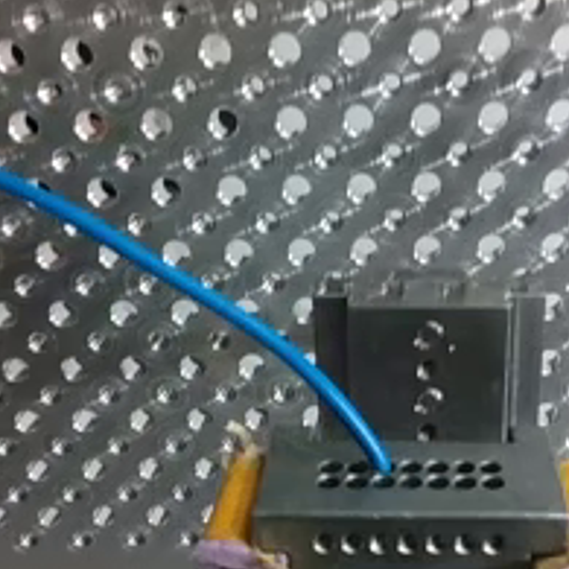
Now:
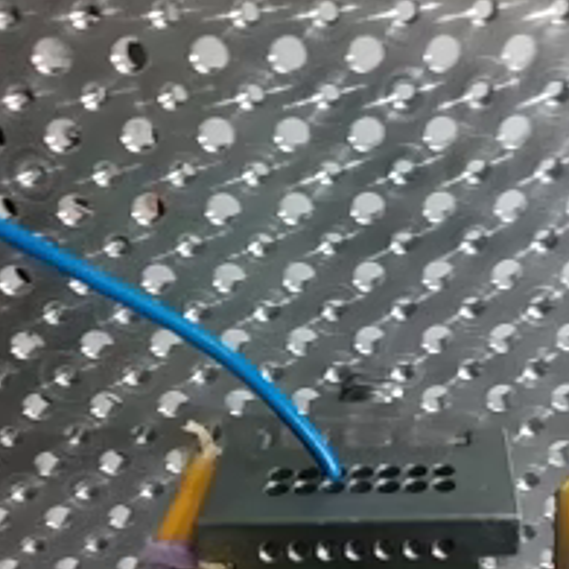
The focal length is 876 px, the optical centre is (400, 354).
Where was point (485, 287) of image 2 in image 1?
[537, 198]
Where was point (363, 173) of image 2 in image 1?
[422, 87]
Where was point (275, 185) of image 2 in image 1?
[340, 100]
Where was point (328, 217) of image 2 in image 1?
[389, 130]
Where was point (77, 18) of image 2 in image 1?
out of view
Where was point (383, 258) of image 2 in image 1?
[440, 170]
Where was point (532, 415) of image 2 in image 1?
out of view
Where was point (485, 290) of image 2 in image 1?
[537, 200]
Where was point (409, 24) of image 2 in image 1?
out of view
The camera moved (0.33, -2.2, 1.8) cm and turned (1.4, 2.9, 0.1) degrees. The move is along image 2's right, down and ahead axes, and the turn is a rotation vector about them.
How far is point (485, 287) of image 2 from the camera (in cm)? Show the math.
Match in image 1: (537, 198)
Lens distortion: small
Without the rotation = (537, 198) rotated by (-1.4, -2.9, -0.1) degrees = (491, 221)
Parallax in y = 221 - 287 = -66 px
Pixels from centre = 221 - 354 = -133 px
Depth = (focal length * move down - pixels from centre * move ahead) / parallax = (876 * (-2.2) - (-133) * 1.8) / (-66) = (-1927.2 - (-239.4)) / (-66) = -1687.8 / (-66) = 25.6 cm
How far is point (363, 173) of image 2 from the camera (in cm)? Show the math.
Match in image 1: (422, 87)
Lens distortion: small
Without the rotation = (422, 87) rotated by (-1.4, -2.9, -0.1) degrees = (377, 110)
Parallax in y = 110 - 173 = -63 px
Pixels from centre = 110 - 354 = -244 px
Depth = (focal length * move down - pixels from centre * move ahead) / parallax = (876 * (-2.2) - (-244) * 1.8) / (-63) = (-1927.2 - (-439.2)) / (-63) = -1488 / (-63) = 23.6 cm
